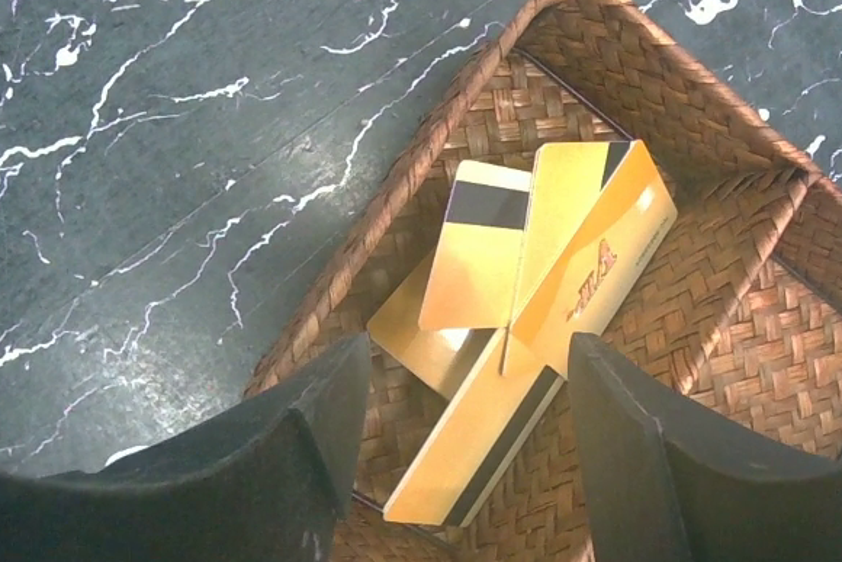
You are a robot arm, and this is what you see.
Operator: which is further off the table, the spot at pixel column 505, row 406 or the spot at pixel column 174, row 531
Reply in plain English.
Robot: It's the spot at pixel column 174, row 531.
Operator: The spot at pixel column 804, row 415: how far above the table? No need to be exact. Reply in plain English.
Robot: Its height is 0 centimeters.
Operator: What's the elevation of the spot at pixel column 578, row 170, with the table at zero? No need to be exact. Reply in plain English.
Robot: It's 5 centimeters up.
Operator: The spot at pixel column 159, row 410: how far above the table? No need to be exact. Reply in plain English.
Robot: It's 0 centimeters up.
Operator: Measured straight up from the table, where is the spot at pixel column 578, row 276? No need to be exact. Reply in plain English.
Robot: Its height is 4 centimeters.
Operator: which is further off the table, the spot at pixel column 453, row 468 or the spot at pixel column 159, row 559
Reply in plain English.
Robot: The spot at pixel column 159, row 559 is higher.
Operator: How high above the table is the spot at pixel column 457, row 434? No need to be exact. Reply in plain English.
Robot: Its height is 3 centimeters.
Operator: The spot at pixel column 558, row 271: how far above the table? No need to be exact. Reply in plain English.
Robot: It's 4 centimeters up.
